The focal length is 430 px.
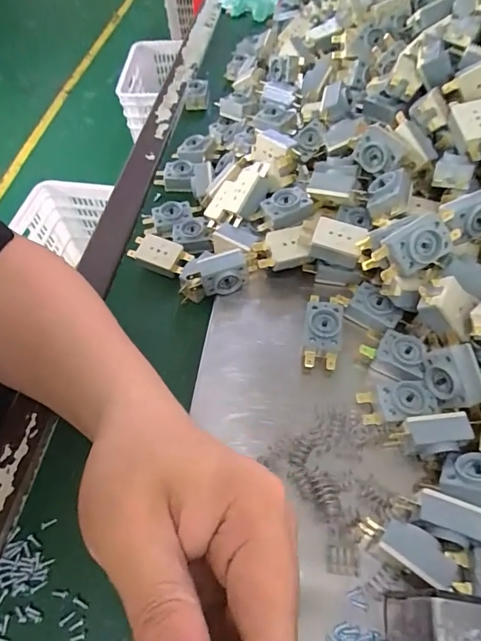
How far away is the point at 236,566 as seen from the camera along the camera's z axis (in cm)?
13.2

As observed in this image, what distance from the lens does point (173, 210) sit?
0.41m

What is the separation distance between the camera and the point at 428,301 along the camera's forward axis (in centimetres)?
26.3

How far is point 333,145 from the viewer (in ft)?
1.16

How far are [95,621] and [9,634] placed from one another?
0.162 feet

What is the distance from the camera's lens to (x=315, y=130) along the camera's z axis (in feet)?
1.25

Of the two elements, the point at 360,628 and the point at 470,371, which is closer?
the point at 360,628

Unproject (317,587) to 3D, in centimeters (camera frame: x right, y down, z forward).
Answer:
(4.2, 14.6, 23.2)

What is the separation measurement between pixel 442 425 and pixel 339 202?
17.9 centimetres

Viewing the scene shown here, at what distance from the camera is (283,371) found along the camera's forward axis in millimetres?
303

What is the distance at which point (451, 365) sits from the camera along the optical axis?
0.855 feet

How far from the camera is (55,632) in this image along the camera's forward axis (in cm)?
24.4

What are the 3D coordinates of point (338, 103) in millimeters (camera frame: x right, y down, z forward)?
(84, -187, 369)

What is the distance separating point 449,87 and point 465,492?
0.982 ft

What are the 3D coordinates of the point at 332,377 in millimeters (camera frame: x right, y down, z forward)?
(66, 41, 305)

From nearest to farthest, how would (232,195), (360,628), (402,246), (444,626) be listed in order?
1. (444,626)
2. (360,628)
3. (402,246)
4. (232,195)

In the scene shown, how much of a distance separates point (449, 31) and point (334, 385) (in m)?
0.32

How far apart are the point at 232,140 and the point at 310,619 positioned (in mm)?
411

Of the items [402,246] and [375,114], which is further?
[375,114]

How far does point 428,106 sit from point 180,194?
0.792 feet

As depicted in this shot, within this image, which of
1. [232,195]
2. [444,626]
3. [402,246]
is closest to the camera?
[444,626]

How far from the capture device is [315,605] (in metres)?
0.23

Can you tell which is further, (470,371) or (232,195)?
(232,195)
